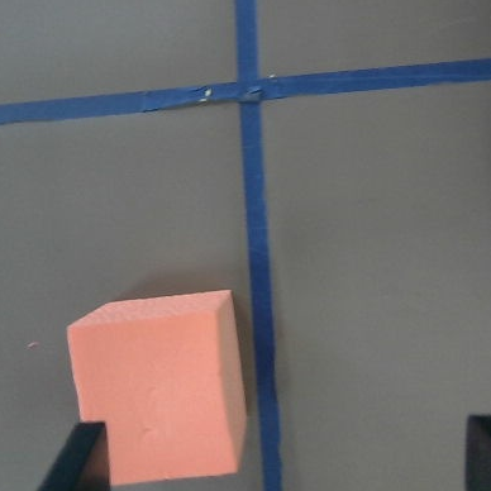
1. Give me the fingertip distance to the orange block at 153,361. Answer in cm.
7.2 centimetres.
